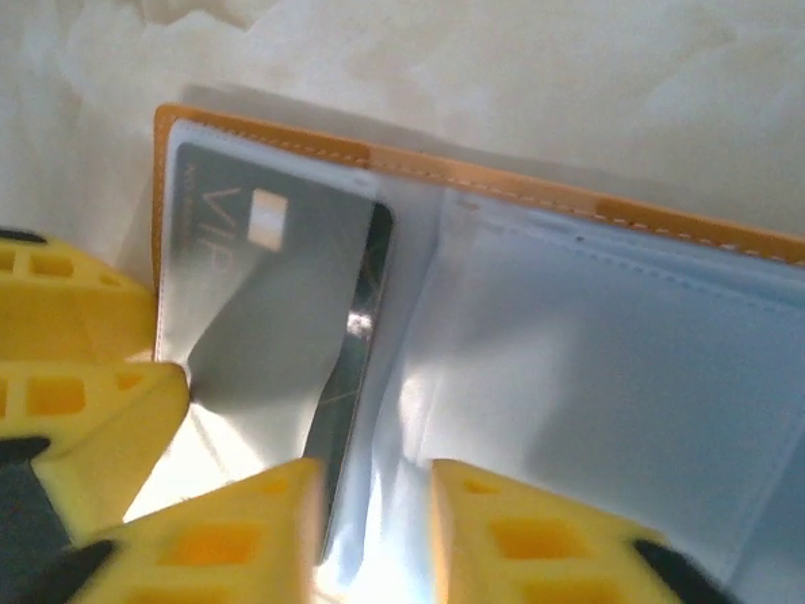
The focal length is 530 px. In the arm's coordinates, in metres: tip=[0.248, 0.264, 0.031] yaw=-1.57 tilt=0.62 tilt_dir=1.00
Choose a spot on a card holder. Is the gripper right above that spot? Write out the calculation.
Card holder: at (593, 347)
Spot straight below the gripper: (419, 448)
Error right in the image ≈ 0.032 m
Error up in the image ≈ 0.025 m
Image right, in the arm's axes = (cos(yaw), sin(yaw)) = (cos(-1.57), sin(-1.57)) = (0.001, -1.000)
Image up, in the arm's axes = (-sin(yaw), cos(yaw)) = (1.000, 0.001)
Move = error right × image right + error up × image up = 0.032 × (0.001, -1.000) + 0.025 × (1.000, 0.001) = (0.025, -0.032) m
Target = tip + move = (0.248, 0.264) + (0.025, -0.032) = (0.273, 0.232) m
Length of the move = √(0.025² + (-0.032)²) = 0.041 m
Lined up (within 0.02 m)? 0.041 ≥ 0.02, so no
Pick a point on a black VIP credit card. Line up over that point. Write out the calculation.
Black VIP credit card: at (273, 255)
Spot straight below the gripper: (419, 448)
Error right in the image ≈ -0.031 m
Error up in the image ≈ 0.039 m
Image right, in the arm's axes = (cos(yaw), sin(yaw)) = (cos(-1.57), sin(-1.57)) = (0.001, -1.000)
Image up, in the arm's axes = (-sin(yaw), cos(yaw)) = (1.000, 0.001)
Move = error right × image right + error up × image up = -0.031 × (0.001, -1.000) + 0.039 × (1.000, 0.001) = (0.039, 0.031) m
Target = tip + move = (0.248, 0.264) + (0.039, 0.031) = (0.287, 0.295) m
Length of the move = √(0.039² + 0.031²) = 0.050 m
Lined up before moving (within 0.02 m)? 0.050 ≥ 0.02, so no
